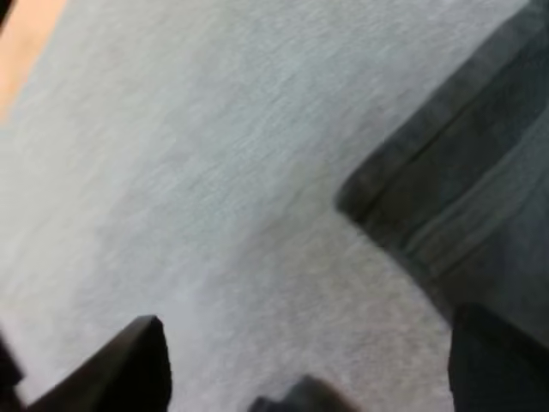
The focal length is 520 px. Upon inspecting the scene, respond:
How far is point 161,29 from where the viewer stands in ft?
1.129

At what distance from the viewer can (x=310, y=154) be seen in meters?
0.296

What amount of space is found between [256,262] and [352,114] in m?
0.105

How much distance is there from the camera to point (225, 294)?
1.089 feet

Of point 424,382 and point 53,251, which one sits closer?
point 424,382

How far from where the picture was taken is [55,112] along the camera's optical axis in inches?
15.78

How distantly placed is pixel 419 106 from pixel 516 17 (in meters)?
0.057

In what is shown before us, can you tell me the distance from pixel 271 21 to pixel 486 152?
0.469 feet

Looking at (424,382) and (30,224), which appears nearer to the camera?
(424,382)

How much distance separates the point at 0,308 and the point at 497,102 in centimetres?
42.5

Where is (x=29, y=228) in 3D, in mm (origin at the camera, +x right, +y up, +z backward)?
(-207, -11, -427)

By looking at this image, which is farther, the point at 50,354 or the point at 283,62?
the point at 50,354

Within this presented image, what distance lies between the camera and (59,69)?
1.296 feet

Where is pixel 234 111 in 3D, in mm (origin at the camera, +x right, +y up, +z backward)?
(-31, 64, -320)

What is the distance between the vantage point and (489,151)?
0.818ft

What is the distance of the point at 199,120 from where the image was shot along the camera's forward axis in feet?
1.094

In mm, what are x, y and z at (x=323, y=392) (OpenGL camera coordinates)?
(22, -101, -299)

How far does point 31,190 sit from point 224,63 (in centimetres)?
20.7

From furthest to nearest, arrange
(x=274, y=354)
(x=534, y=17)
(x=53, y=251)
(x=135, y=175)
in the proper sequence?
(x=53, y=251) > (x=135, y=175) > (x=274, y=354) > (x=534, y=17)

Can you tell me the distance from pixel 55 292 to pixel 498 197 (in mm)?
335

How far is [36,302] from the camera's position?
1.407ft

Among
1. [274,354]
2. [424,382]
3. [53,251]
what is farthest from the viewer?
[53,251]

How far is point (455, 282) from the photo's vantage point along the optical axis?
26.0cm
